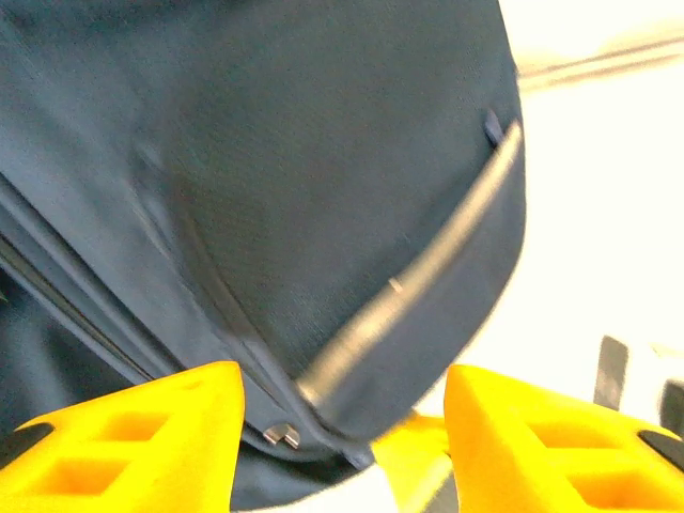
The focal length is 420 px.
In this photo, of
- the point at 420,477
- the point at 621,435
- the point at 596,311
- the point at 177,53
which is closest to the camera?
the point at 621,435

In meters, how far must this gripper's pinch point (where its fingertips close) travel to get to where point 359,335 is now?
0.063

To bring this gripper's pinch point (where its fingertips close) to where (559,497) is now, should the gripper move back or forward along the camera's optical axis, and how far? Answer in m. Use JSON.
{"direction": "back", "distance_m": 0.045}

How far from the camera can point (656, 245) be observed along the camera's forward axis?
0.544 m

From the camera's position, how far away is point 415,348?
0.182m

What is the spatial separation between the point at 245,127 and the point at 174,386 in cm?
7.8

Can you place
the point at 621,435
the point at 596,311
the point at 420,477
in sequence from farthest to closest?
the point at 596,311 > the point at 420,477 > the point at 621,435

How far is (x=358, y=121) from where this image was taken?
0.518 ft

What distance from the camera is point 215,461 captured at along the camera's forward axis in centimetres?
7.7

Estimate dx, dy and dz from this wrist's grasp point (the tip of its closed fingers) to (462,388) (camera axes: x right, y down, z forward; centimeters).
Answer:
(2.3, -0.3, -1.3)

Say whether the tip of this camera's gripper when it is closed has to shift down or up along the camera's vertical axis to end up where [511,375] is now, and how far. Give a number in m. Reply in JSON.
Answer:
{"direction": "down", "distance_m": 0.148}

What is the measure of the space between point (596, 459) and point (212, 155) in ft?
0.358

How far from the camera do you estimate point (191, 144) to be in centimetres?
11.3

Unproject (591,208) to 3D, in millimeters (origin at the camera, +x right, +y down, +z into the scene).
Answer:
(361, -66, 597)

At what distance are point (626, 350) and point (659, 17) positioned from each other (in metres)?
0.590

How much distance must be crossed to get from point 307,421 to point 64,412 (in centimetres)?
8.4

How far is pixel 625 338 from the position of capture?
0.171 meters

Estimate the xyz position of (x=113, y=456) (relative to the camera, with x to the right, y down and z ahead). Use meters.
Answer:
(-0.032, 0.029, 0.058)

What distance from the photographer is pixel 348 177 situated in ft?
0.509

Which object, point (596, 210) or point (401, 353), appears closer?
point (401, 353)

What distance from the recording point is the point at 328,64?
0.481 ft

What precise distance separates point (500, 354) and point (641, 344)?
19.50 inches

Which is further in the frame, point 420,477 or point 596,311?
point 596,311

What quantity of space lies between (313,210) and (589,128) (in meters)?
0.636

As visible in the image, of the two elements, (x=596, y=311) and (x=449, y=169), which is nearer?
(x=449, y=169)

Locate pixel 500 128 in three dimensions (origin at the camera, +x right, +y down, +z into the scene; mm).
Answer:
(90, -71, 234)

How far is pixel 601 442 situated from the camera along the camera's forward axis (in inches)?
2.46
